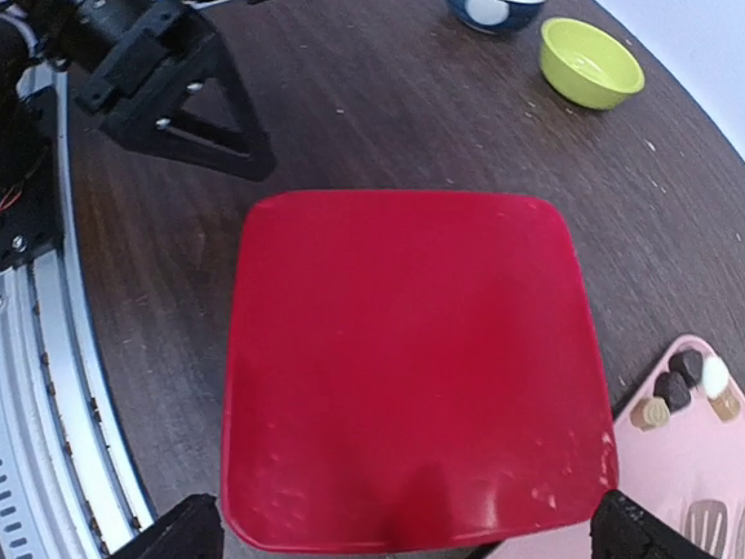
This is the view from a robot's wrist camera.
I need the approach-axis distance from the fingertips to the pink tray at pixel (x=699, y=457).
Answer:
about 13.3 centimeters
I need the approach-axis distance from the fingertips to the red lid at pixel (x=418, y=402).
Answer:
about 9.0 centimeters
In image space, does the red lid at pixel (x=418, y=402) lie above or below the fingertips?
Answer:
above
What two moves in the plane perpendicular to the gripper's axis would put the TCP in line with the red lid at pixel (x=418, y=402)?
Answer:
0.8 centimeters to the right, 3.4 centimeters down
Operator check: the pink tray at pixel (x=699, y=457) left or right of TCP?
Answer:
right
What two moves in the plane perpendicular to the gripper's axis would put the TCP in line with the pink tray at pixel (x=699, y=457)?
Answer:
23.4 centimeters to the right, 14.1 centimeters down
